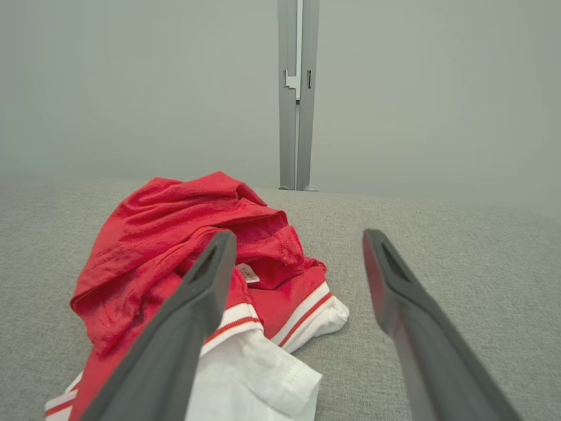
> Which one's further back, the spot at pixel x=218, y=202 or the spot at pixel x=513, y=55? Answer in a sentence.
The more distant is the spot at pixel x=513, y=55.
> What's the distance to the spot at pixel x=66, y=290 from the camera position? Tell me briefly.
Around 11.2 inches.
> The spot at pixel x=445, y=39 is it farther from camera than the spot at pixel x=222, y=131?
No.
> Kindly provide the distance between the spot at pixel x=513, y=55 and the spot at pixel x=445, y=39. Answer in a sentence.
That's roughly 5.2 inches.
> Is the spot at pixel x=256, y=283 further back in the scene than the spot at pixel x=213, y=263?
Yes.
> Distance of the spot at pixel x=256, y=283 relative to the spot at pixel x=66, y=290? Answer in a sentence.
It comes to 6.8 inches.
